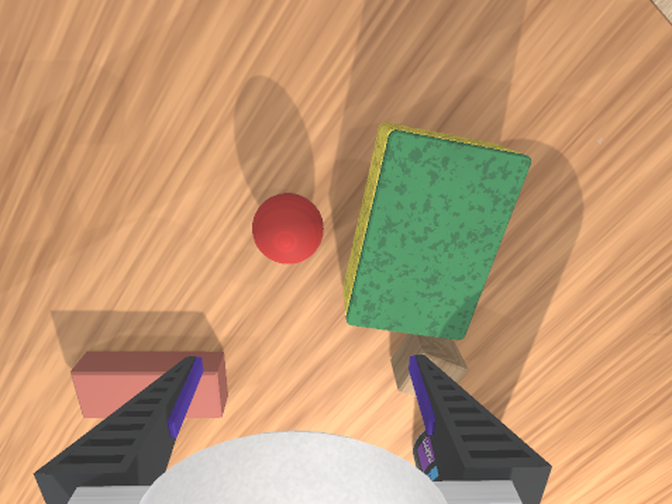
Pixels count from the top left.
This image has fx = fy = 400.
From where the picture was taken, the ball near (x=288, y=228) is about 204 millimetres away.
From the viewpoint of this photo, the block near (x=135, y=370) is 257 millimetres away.
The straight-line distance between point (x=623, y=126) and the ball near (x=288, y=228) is 199 millimetres.
